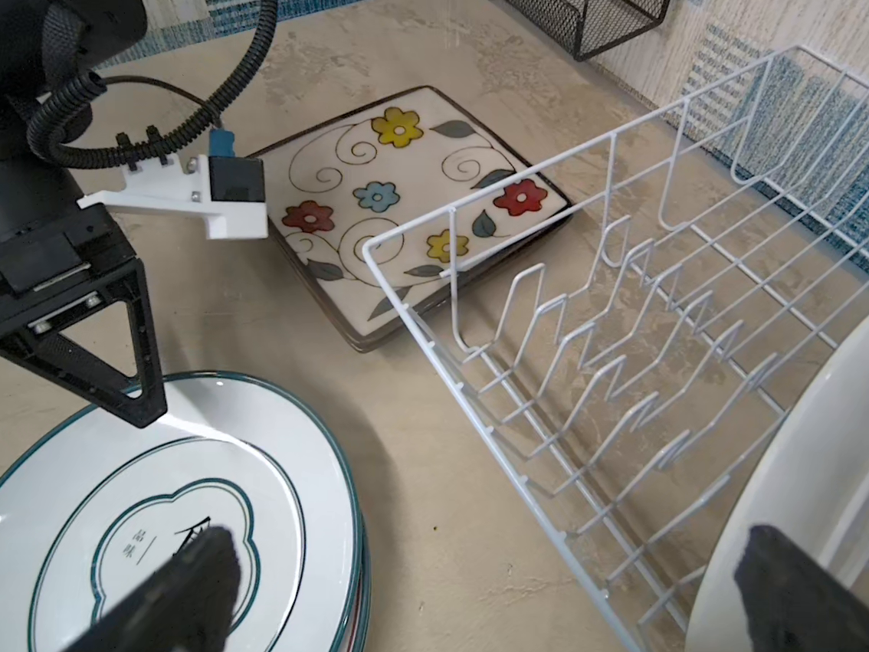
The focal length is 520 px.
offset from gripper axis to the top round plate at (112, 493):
222 mm left / 155 mm down
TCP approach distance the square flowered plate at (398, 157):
408 mm
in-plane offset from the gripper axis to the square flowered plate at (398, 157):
88 mm left / 39 mm down
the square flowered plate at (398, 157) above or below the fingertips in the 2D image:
above
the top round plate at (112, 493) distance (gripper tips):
310 mm
